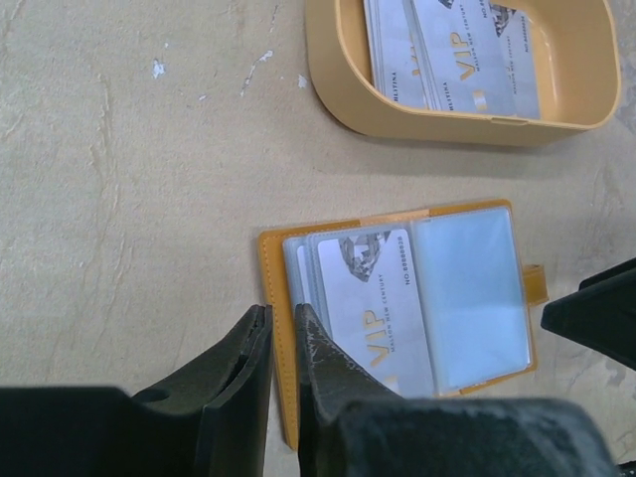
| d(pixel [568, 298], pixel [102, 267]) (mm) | 212 |
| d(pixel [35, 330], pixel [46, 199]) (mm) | 53 |
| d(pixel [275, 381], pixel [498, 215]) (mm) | 155 |
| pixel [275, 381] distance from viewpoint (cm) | 19.5 |
